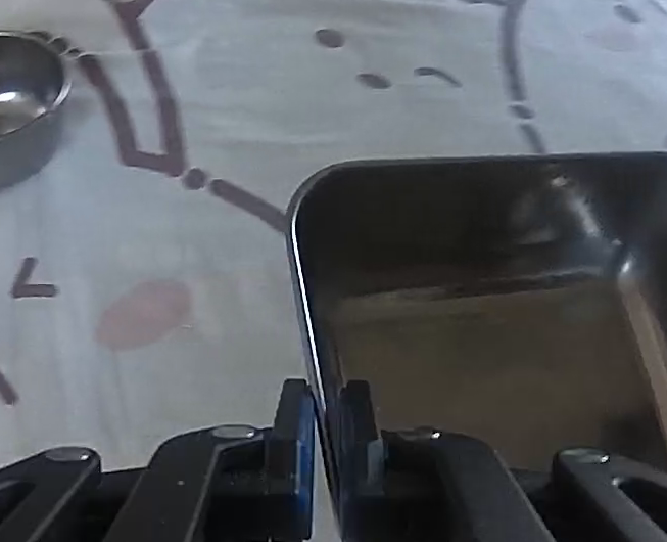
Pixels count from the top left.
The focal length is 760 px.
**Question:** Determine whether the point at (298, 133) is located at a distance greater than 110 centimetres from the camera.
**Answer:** no

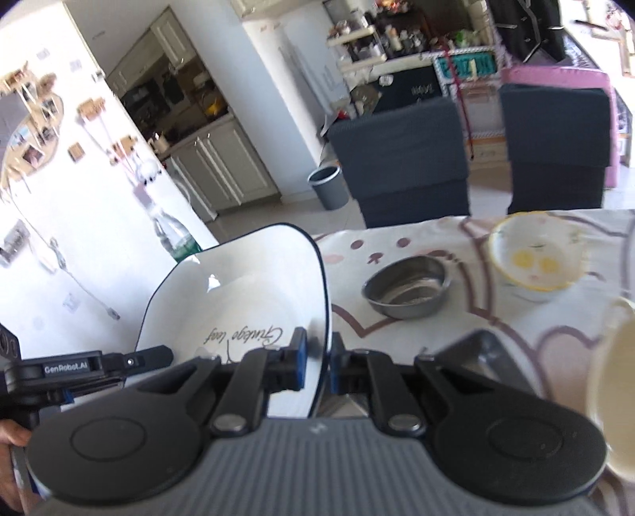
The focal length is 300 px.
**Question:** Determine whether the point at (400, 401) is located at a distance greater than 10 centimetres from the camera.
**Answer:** no

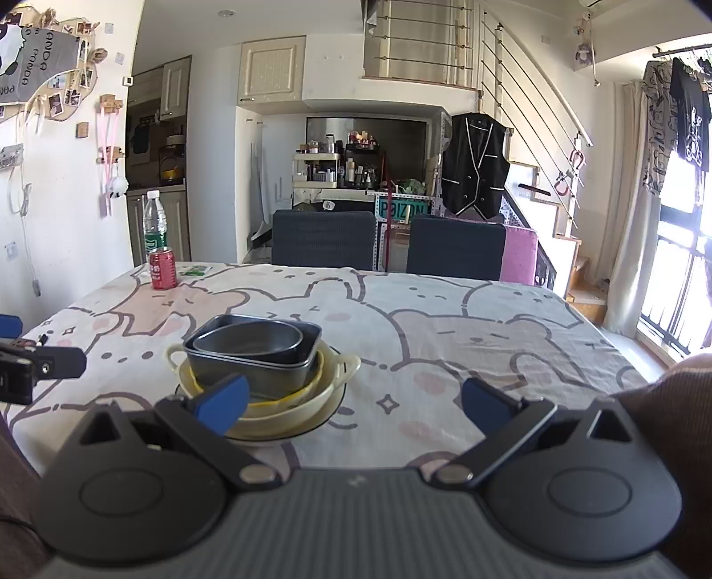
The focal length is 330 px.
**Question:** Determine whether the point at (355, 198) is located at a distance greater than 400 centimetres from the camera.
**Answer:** no

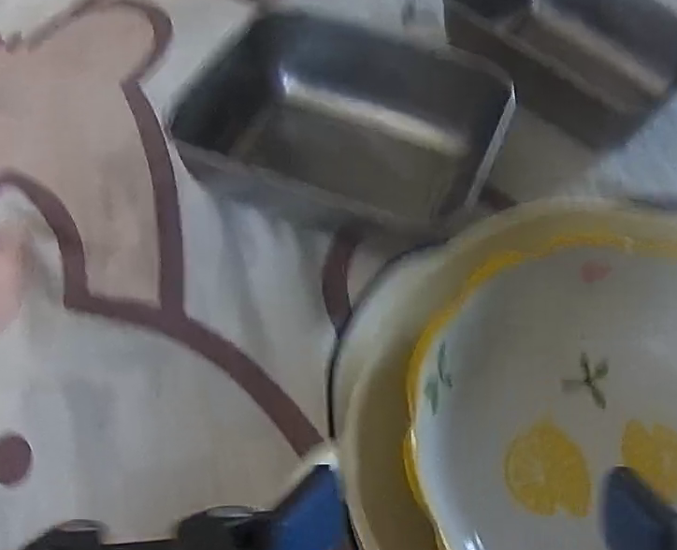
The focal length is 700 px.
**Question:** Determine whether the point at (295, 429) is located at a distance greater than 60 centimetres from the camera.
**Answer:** no

